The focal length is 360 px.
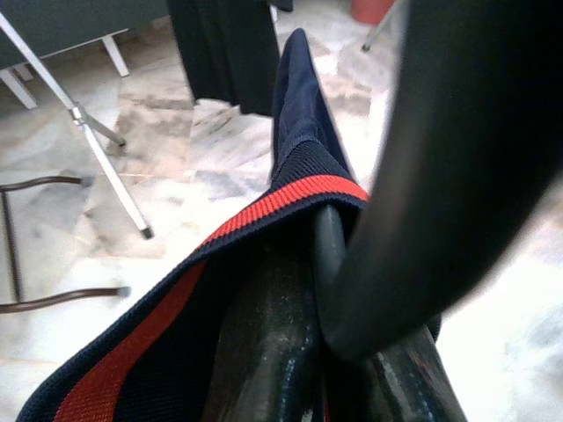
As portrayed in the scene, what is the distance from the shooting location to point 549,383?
725 mm

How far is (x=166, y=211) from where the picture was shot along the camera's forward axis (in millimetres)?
1004

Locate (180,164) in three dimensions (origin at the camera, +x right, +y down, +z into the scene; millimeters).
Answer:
(-327, -136, 1103)

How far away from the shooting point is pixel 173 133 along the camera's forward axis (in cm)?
118.6

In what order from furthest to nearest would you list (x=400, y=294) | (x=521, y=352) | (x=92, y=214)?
(x=92, y=214), (x=521, y=352), (x=400, y=294)

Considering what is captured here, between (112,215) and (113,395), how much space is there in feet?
3.392

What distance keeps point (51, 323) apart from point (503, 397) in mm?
1012

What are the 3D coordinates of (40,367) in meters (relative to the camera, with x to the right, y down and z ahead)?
(-0.547, 0.355, 0.782)

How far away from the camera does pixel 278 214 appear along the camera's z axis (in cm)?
7.1

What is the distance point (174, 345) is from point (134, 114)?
1.338 m

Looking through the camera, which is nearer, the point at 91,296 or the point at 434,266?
the point at 434,266

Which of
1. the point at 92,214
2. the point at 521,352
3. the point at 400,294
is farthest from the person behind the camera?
the point at 92,214

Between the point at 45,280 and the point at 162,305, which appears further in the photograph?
the point at 45,280

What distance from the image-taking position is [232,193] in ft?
3.351

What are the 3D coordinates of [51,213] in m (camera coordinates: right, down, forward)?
(-0.683, 0.014, 1.026)

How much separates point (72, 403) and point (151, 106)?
134.2 centimetres

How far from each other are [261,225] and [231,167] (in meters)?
1.030

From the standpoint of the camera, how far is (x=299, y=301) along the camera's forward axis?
0.231ft

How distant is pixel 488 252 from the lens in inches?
2.54

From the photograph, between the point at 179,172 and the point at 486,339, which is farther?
the point at 179,172

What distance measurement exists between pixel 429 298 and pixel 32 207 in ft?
4.107

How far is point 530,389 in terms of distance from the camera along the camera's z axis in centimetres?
72.2

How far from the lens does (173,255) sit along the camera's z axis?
3.016 feet
